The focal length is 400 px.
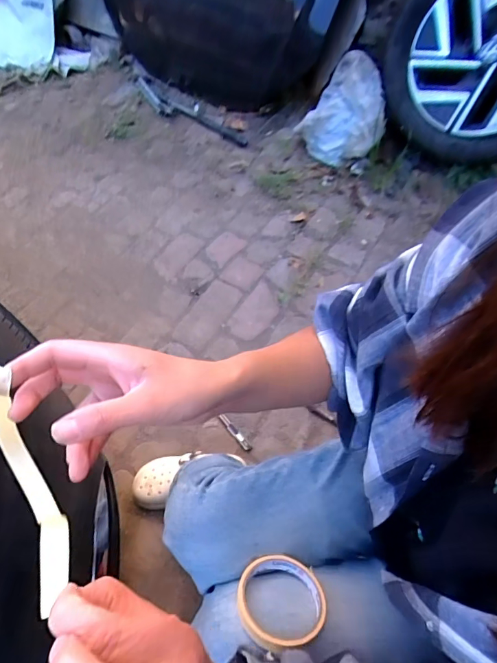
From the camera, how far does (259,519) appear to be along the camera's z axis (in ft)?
1.460

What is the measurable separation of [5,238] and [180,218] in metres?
0.660

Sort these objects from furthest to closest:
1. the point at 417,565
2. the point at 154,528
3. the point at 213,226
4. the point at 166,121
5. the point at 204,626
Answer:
the point at 166,121, the point at 213,226, the point at 154,528, the point at 204,626, the point at 417,565

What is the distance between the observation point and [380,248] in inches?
49.70

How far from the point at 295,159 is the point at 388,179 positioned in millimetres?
347

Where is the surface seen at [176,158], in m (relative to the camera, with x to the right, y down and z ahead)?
(-0.283, -0.680, 1.564)

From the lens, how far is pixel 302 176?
1.462 metres

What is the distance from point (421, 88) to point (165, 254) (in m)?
0.999

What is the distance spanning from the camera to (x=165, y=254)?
129.4 centimetres

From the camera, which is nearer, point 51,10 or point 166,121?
point 166,121

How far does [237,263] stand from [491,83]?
0.968 meters

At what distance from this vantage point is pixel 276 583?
0.426 metres

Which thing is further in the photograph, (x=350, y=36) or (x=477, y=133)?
(x=350, y=36)

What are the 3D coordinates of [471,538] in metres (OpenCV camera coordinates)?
(0.136, 0.126, 0.242)

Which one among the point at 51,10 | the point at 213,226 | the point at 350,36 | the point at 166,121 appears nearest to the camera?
the point at 213,226

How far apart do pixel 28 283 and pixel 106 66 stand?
1473 millimetres

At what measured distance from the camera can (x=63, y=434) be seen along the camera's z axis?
245 millimetres

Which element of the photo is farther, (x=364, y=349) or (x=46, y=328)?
(x=46, y=328)

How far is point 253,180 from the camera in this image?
1.452 meters

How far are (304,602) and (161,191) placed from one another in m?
1.390

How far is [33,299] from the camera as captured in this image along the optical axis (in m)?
1.233

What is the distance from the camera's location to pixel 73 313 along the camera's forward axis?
122.0cm

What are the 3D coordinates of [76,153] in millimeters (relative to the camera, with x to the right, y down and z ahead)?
(-713, -739, 1647)
